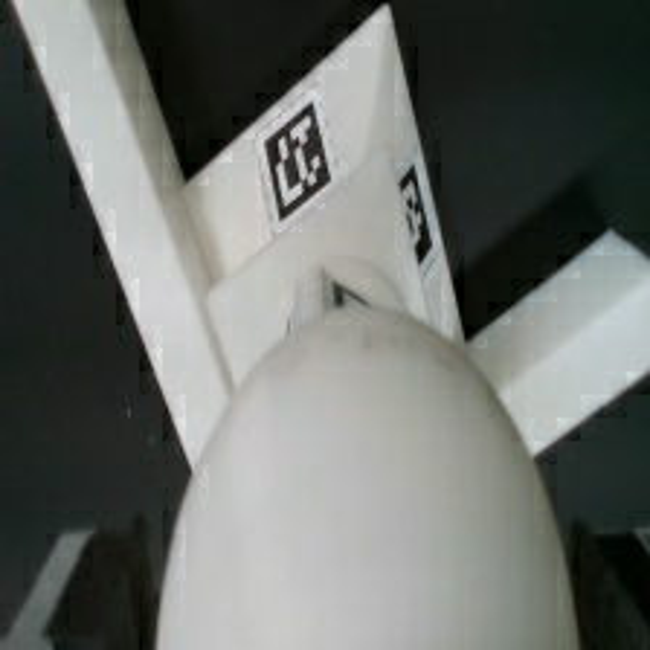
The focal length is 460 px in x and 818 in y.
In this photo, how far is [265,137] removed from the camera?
0.171m

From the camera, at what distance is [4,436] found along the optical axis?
0.204m

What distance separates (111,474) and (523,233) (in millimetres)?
191

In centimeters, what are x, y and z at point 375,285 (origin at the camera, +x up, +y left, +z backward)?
(0.5, -1.2, -11.9)

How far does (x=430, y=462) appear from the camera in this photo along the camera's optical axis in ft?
0.177

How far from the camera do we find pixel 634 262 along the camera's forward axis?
176mm

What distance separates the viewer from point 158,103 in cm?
17.7

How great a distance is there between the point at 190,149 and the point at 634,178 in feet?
0.595

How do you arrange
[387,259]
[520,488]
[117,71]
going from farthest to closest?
[117,71], [387,259], [520,488]

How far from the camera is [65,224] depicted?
0.186 m

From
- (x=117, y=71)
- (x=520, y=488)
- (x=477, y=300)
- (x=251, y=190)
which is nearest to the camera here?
(x=520, y=488)

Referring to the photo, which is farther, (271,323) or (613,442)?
(613,442)

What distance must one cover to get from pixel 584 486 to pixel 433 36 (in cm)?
13.9

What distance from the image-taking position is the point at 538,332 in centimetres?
18.2

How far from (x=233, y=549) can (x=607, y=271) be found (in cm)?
17.7

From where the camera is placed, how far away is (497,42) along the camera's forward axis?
7.00 inches

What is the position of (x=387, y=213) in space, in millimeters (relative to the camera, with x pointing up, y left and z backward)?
(16, -16, -125)

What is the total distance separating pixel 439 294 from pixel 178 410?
0.104 metres

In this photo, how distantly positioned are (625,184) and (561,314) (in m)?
0.045

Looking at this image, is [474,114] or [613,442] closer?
[474,114]

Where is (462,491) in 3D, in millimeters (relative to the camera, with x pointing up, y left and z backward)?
(-11, -16, -54)

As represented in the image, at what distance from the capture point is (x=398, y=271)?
5.03 inches

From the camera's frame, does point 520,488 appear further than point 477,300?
No
